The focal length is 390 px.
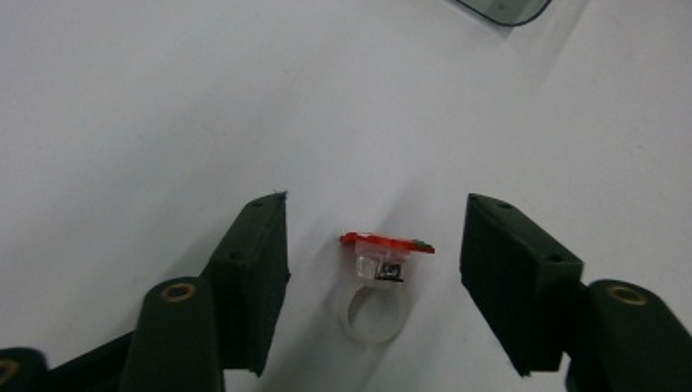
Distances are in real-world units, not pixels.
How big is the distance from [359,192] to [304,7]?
0.09 m

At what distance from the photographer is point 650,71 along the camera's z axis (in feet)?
0.60

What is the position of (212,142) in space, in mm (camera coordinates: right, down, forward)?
(-48, -19, 137)

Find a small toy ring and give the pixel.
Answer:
(375, 293)

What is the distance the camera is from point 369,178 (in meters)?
0.14

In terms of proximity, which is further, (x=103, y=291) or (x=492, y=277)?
(x=103, y=291)

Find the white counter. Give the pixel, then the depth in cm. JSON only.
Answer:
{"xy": [146, 93], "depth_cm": 14.0}

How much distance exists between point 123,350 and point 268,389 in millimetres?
61

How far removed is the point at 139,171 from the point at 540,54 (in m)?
0.18

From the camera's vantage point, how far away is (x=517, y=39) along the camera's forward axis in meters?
0.18

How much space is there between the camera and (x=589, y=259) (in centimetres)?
14.3

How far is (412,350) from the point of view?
12.2 centimetres

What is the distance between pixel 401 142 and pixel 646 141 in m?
0.11

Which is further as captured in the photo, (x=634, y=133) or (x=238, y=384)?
(x=634, y=133)

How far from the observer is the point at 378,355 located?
120mm

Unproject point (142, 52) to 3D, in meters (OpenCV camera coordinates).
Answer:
(-0.078, -0.055, 0.146)

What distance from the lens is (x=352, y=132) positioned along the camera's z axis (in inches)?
5.79

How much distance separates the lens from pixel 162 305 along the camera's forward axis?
0.202ft

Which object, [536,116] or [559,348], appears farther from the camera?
[536,116]
